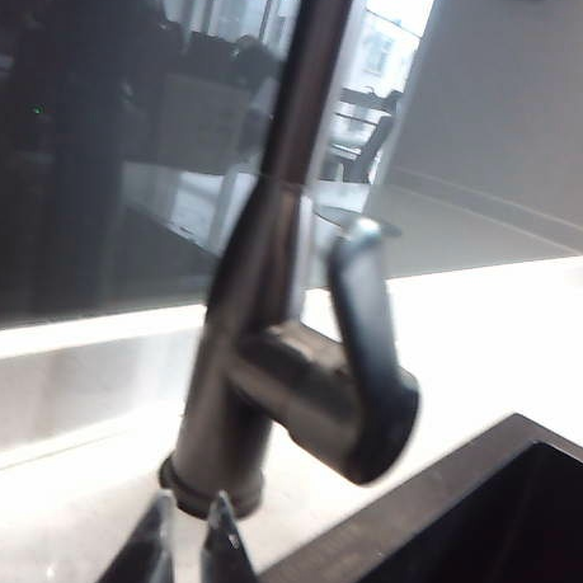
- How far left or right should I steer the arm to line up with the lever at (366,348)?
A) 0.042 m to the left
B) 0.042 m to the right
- B
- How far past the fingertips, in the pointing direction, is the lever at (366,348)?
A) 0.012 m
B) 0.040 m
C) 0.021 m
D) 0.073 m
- D
